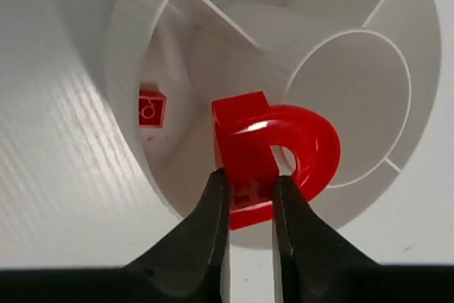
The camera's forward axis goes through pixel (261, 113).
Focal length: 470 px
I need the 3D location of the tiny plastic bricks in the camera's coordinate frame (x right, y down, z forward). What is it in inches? [-2.2, -0.1, 9.3]
